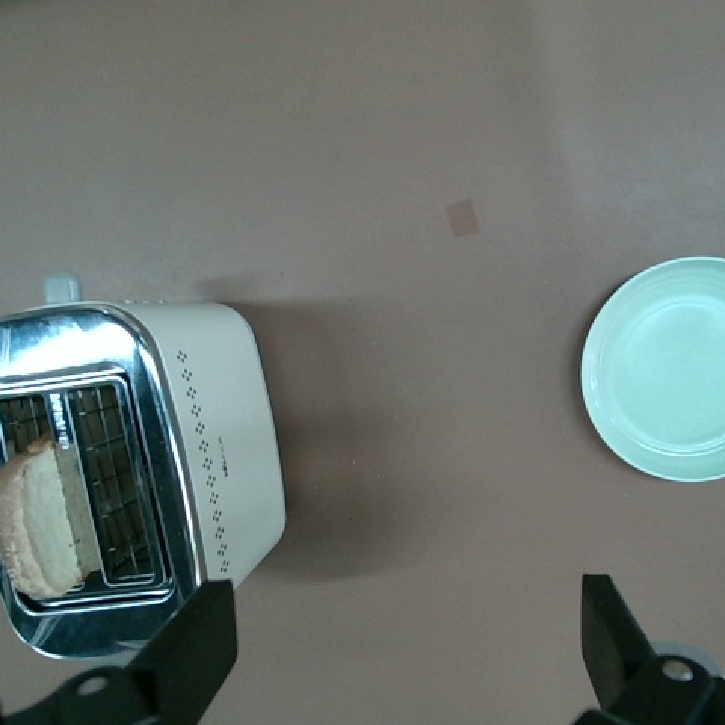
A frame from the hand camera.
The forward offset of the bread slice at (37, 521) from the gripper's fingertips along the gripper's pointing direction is 198 mm.
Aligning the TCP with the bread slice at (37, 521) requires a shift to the left.
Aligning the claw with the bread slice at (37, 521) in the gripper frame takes 251 mm left and 52 mm down.
